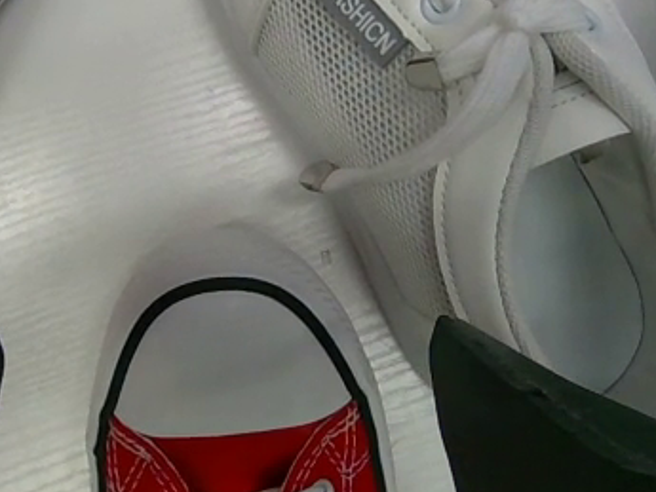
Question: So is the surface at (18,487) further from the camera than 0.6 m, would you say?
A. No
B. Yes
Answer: A

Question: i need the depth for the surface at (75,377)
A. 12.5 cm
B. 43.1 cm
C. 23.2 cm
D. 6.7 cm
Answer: C

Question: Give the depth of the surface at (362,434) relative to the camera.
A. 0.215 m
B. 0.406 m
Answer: A

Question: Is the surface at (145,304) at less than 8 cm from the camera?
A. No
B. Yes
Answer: A

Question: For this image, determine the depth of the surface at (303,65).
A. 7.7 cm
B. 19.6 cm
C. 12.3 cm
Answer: B

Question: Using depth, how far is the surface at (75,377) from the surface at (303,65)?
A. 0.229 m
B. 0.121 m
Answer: B

